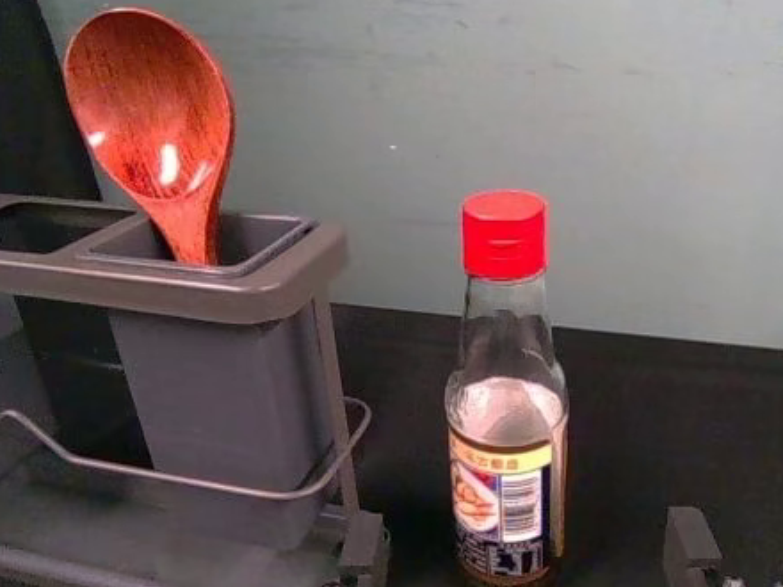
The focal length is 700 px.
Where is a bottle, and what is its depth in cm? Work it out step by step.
Position in the image: (504, 397)
Edges: (445, 394), (565, 394)
Apparent span = 565 - 445 = 120 px
Physical span ≈ 4.4 cm
Distance = focal length · physical span / apparent span = 700 · 4.4 / 120 = 25.7 cm
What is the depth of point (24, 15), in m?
0.815
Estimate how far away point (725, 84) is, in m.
0.689
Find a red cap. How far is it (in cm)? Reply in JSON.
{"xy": [504, 221], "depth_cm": 24.1}
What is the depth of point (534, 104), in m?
0.745
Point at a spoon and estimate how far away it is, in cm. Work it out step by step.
Position in the image: (148, 91)
Edges: (111, 175), (226, 82)
Apparent span = √((226 - 111)² + (175 - 82)²) = 148 px
Physical span ≈ 5.7 cm
Distance = focal length · physical span / apparent span = 700 · 5.7 / 148 = 27.0 cm
